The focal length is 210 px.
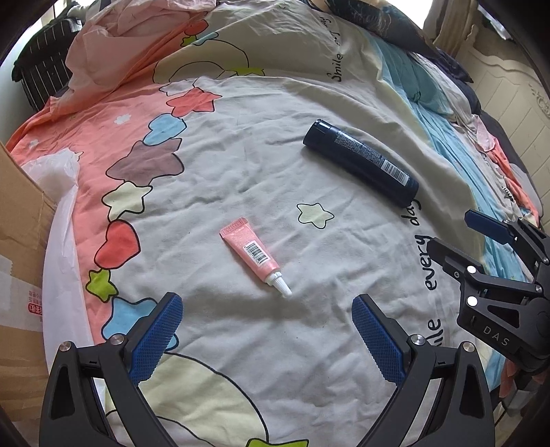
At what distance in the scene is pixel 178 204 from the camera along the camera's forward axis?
0.175m

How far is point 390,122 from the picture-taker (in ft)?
0.717

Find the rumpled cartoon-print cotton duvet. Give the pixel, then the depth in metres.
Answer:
(241, 144), 0.211 metres

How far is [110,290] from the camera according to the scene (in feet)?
0.448

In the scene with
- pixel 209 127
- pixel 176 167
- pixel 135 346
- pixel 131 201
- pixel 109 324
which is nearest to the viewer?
pixel 135 346

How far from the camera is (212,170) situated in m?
0.193

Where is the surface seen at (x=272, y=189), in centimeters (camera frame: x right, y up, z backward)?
(0.5, 4.2, -19.0)

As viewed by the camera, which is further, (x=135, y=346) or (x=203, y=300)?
(x=203, y=300)

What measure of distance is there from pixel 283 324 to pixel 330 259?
6.3 cm

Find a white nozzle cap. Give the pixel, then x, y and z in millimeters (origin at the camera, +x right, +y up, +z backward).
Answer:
(279, 282), at (8, -32, -141)

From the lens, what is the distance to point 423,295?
0.159 meters

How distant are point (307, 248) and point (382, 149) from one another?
0.170m

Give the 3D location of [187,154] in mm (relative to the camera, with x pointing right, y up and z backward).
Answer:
(-83, 85, -200)

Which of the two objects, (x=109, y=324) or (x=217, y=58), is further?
(x=217, y=58)

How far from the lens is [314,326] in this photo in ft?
0.471

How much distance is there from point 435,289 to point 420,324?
43 mm

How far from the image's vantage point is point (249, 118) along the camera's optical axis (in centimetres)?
23.3

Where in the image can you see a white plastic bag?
(58, 206)

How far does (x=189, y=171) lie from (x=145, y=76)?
0.993ft

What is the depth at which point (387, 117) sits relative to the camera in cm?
22.4
